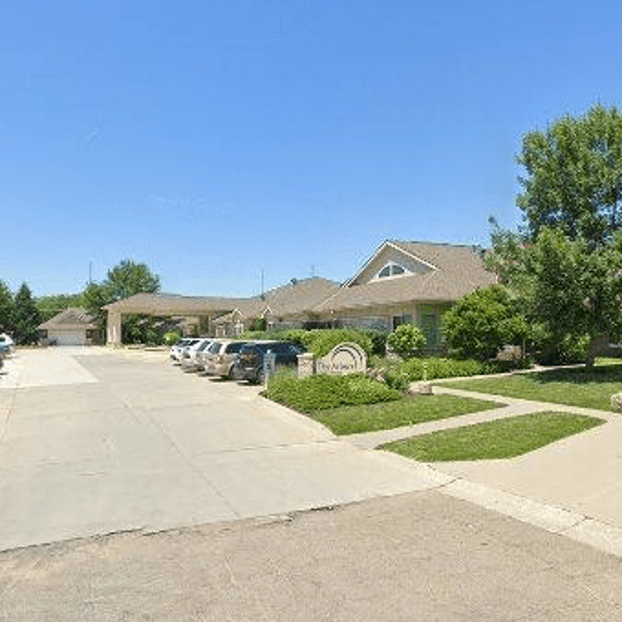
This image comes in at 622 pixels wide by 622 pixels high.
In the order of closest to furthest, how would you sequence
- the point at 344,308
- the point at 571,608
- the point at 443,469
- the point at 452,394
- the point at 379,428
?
the point at 571,608
the point at 443,469
the point at 379,428
the point at 452,394
the point at 344,308

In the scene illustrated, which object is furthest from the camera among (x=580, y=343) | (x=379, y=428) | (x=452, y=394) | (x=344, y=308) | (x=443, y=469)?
(x=344, y=308)

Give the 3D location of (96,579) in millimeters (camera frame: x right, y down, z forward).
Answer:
(-2044, 2587, 5494)

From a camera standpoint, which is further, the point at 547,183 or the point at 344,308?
the point at 344,308

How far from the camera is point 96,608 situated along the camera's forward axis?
4881mm

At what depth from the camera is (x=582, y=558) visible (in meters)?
5.63

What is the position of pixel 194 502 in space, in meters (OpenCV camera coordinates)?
(-1.58, 2.66, 7.89)

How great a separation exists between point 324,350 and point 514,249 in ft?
34.0

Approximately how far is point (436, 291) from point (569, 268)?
1024 cm

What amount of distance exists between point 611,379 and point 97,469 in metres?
16.2

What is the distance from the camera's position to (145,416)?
15.5 metres

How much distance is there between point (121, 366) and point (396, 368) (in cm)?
2048

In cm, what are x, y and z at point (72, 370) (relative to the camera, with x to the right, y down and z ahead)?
(-1331, 346, 3284)

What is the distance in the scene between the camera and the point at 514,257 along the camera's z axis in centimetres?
1951

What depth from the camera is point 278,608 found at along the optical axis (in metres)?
4.76

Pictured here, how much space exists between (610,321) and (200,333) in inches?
2250

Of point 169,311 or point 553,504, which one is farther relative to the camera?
point 169,311

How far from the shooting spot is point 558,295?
59.4ft

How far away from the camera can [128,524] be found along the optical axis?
278 inches

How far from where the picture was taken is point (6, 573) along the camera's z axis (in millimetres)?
5697

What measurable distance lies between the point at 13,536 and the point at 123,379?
20282 millimetres

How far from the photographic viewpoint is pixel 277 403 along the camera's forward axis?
1722 centimetres

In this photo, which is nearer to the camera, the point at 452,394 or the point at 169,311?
the point at 452,394
